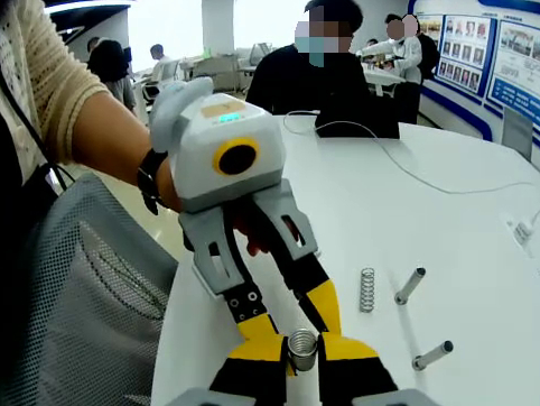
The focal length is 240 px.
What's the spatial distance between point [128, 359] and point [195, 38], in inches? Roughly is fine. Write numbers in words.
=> one hundred ninety-six inches
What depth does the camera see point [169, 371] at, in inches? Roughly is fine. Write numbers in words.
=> seven inches
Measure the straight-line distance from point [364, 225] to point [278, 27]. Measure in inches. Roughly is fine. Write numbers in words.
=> one hundred seventy-seven inches
